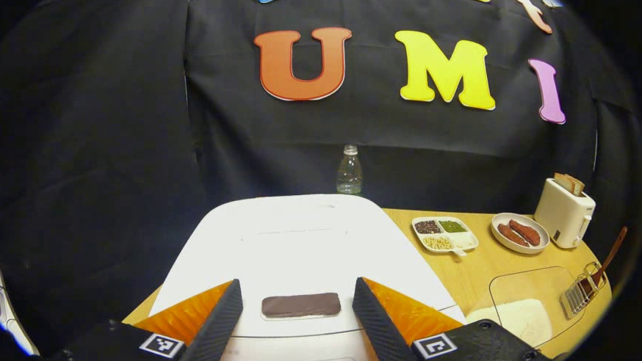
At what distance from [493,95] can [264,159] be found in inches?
29.17

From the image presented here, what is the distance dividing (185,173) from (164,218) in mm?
182

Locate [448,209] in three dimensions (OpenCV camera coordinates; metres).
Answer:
(0.403, 0.098, 0.657)

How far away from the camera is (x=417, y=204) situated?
670mm

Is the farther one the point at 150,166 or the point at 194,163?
the point at 194,163

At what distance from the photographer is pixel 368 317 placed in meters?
0.11

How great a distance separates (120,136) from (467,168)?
3.288ft

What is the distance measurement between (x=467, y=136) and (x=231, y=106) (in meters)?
0.70

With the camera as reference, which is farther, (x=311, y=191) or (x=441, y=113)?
(x=311, y=191)

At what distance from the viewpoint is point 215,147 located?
0.70 meters

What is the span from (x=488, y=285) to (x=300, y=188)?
58.6cm

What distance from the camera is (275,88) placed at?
61.1cm

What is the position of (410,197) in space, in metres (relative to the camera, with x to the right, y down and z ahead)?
(0.267, 0.053, 0.665)

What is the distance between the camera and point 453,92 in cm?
54.0

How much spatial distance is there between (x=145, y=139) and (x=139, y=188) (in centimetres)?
16.6

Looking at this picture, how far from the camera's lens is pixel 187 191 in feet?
2.29

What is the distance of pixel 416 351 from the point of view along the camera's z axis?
0.06 m

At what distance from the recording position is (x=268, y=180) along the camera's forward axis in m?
0.71

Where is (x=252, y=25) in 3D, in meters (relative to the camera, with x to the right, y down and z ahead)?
(-0.199, -0.547, 0.548)

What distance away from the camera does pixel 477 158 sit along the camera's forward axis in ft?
1.93
